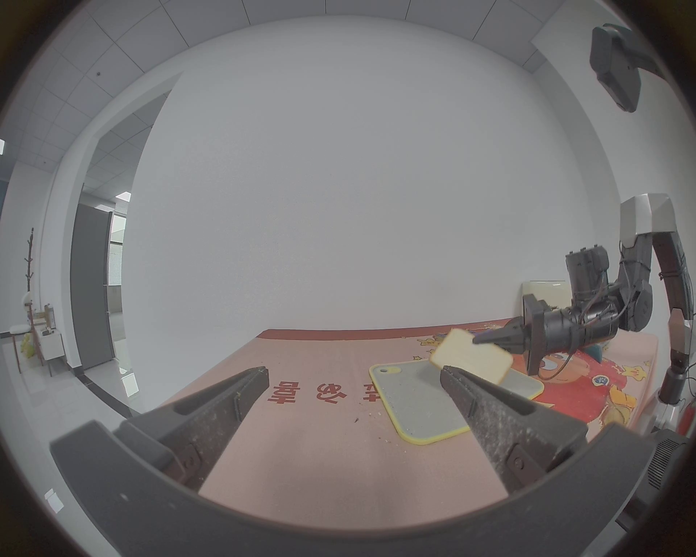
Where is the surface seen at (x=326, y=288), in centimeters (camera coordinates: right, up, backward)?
(-7.7, -3.5, -62.8)

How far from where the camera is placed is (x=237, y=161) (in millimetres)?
591

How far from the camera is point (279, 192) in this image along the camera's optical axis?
2.036 ft

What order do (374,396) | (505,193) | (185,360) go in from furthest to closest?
(505,193), (185,360), (374,396)

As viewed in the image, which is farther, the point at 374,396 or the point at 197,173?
the point at 197,173

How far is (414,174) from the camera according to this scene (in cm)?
64.5

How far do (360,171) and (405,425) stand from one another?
72.2 centimetres

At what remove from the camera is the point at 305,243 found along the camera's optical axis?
630mm

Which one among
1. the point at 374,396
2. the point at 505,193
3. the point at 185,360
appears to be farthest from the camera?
the point at 505,193

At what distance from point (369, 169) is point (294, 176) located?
0.274 metres

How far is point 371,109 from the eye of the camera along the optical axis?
2.048ft

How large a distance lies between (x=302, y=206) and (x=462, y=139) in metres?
0.767

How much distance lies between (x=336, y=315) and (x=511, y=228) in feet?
2.738

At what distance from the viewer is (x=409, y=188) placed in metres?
0.646

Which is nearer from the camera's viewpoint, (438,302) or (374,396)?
(374,396)

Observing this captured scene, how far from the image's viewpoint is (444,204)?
2.140 feet

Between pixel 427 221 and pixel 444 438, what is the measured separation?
0.653 metres

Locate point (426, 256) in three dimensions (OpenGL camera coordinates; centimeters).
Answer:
(27.5, 7.7, -64.6)

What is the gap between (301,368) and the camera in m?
0.340

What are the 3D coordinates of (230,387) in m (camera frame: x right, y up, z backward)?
(-0.053, -0.048, -0.068)

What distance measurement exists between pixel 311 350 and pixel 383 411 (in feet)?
0.845

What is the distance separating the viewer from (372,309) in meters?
0.632

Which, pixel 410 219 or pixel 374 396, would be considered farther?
pixel 410 219
